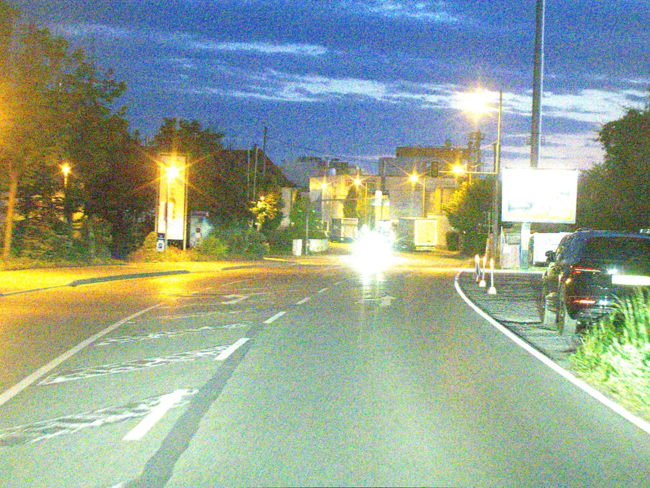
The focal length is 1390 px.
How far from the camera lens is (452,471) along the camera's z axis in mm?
8876

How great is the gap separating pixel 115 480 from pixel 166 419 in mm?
2648

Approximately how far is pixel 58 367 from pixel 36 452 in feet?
18.5

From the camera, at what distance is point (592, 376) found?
47.4ft

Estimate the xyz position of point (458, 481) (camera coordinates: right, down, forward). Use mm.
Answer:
(802, 1423, 8387)

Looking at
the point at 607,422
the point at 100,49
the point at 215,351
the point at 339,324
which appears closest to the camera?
the point at 607,422

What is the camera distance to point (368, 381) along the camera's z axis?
14.0m

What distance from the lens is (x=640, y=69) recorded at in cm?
1426

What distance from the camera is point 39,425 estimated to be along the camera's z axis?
1047 centimetres

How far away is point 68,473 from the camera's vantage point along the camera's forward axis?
853 centimetres

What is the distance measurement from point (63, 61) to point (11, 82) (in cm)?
164

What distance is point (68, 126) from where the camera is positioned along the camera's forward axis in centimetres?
4249

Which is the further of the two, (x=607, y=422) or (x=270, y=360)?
(x=270, y=360)

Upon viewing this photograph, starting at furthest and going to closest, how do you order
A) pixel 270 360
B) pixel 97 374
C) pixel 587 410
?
pixel 270 360 > pixel 97 374 > pixel 587 410

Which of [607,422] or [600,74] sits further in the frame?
[600,74]

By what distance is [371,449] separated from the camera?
963cm

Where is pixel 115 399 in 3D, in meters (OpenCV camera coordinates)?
(-1.81, 1.34, 12.11)

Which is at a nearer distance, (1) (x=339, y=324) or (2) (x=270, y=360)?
(2) (x=270, y=360)

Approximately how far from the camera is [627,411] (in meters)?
11.8

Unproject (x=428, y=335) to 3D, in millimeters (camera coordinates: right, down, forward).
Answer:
(1504, 1321, 20273)

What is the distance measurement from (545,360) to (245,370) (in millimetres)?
3870

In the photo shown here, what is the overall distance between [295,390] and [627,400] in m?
3.05

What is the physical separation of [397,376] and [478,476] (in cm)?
579
